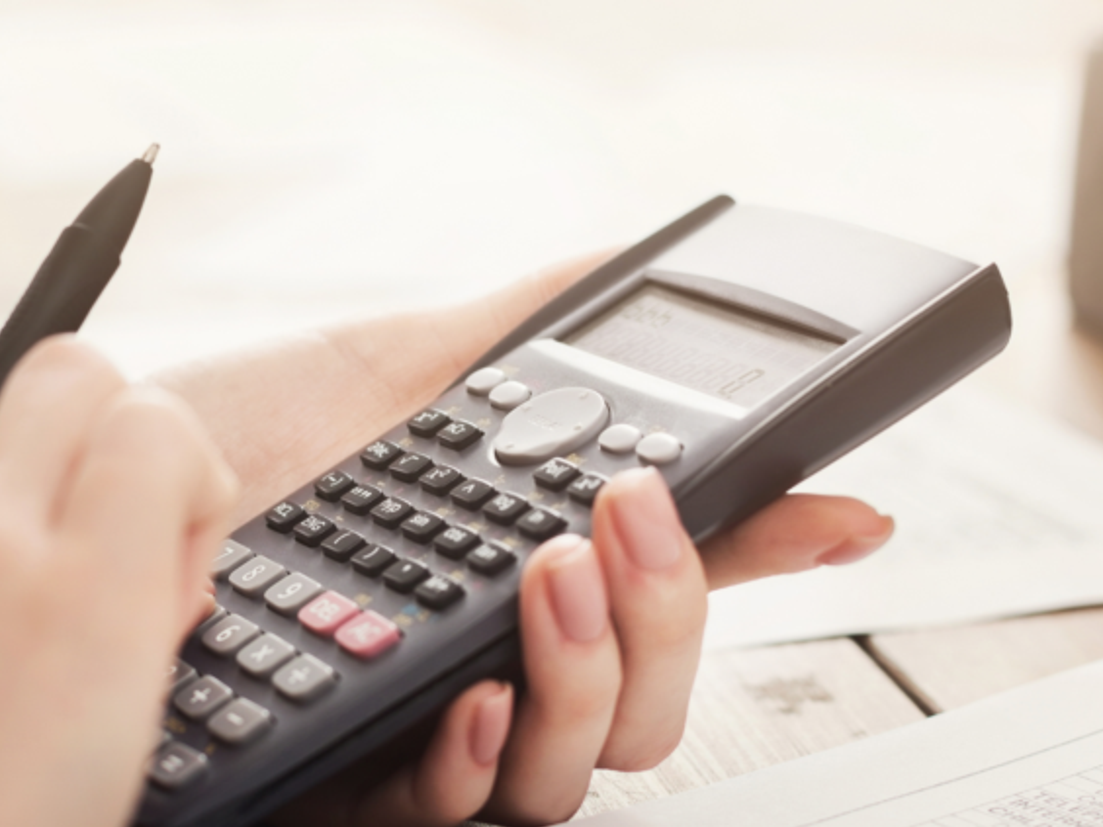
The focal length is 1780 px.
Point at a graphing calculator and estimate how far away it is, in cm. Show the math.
Location: (530, 468)
Edge pixels: (137, 820), (912, 245)
Apparent size = √((912 − 137)² + (820 − 245)²) = 965 px
Real size ≈ 14.6 cm
Distance from the camera = focal length × real size / apparent size = 1780 × 14.6 / 965 = 26.9 cm
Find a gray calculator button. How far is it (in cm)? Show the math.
Location: (550, 425)
Edge pixels: (495, 450), (603, 401)
Apparent size = √((603 − 495)² + (450 − 401)²) = 119 px
Real size ≈ 1.9 cm
Distance from the camera = focal length × real size / apparent size = 1780 × 1.9 / 119 = 28.4 cm
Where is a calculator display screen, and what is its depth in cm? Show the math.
Location: (701, 345)
Edge pixels: (570, 335), (814, 364)
Apparent size = √((814 − 570)² + (364 − 335)²) = 246 px
Real size ≈ 4.1 cm
Distance from the camera = focal length × real size / apparent size = 1780 × 4.1 / 246 = 29.7 cm
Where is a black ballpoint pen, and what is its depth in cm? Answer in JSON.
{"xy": [36, 321], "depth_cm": 24.5}
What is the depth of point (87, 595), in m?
0.196
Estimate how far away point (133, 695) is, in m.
0.196
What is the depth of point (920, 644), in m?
0.305
